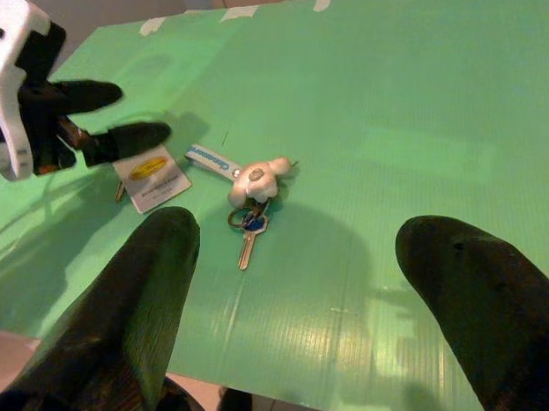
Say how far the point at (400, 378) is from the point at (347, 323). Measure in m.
About 0.040 m
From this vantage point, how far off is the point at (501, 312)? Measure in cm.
About 6.5 cm
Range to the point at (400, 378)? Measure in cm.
About 18.8 cm
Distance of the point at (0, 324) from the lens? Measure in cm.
About 27.4 cm
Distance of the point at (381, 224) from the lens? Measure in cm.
About 24.1 cm
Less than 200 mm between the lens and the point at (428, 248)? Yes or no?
Yes
